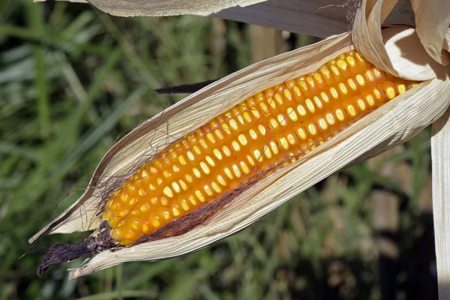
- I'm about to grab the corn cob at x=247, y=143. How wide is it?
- I'd say 3.6 cm.
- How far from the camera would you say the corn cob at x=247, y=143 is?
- It's about 37.6 cm away.
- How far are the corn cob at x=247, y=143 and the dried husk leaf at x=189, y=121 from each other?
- Roughly 3.6 cm in a straight line.
